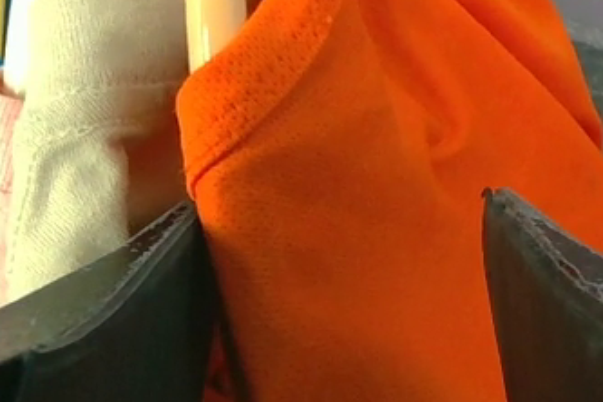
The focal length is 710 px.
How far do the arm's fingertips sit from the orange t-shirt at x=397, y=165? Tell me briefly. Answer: I'd put it at 14 mm.
